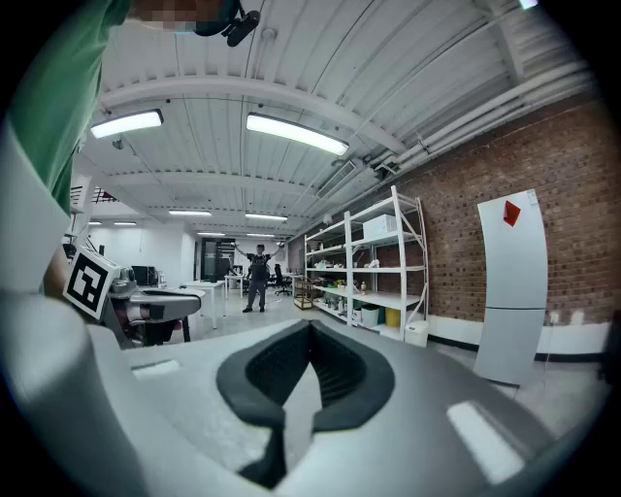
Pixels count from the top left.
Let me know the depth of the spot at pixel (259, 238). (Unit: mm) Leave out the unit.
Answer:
6494
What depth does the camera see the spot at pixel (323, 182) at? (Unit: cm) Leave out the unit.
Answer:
308.6
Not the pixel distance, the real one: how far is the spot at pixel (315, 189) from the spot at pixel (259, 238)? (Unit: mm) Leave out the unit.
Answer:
4183
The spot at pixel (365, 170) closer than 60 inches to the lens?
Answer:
no
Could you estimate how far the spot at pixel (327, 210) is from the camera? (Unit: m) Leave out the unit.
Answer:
4.609
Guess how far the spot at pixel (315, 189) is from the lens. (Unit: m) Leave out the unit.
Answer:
3.276
